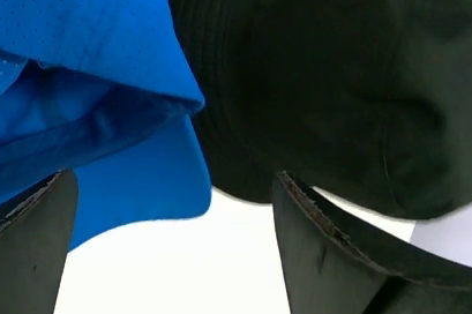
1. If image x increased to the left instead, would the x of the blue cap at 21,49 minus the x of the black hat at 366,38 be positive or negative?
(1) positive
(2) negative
(1) positive
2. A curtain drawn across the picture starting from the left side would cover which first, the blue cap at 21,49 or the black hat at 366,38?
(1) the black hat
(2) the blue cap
(2) the blue cap
